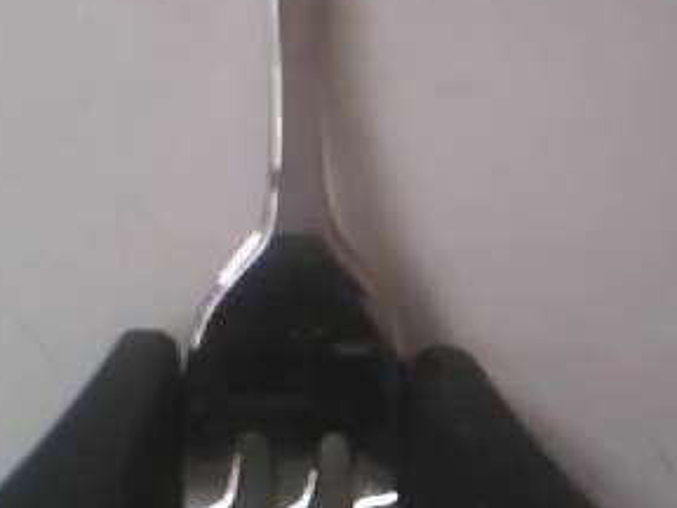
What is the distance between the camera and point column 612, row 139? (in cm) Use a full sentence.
The camera depth at point column 612, row 139 is 12.2 cm.
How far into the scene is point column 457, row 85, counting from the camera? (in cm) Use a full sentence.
Point column 457, row 85 sits 12.1 cm from the camera.
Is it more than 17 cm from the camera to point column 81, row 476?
No.
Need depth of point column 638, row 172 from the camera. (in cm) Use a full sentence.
The z-distance from the camera to point column 638, row 172 is 12.2 cm.
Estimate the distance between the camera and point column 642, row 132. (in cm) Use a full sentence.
Looking through the camera, point column 642, row 132 is about 12.2 cm away.
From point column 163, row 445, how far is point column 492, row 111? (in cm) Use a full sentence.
The actual distance between point column 163, row 445 and point column 492, row 111 is close to 4.8 cm.
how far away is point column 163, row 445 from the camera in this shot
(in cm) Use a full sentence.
From the viewpoint of this photo, point column 163, row 445 is 10.8 cm away.
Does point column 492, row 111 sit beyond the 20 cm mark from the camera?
No.
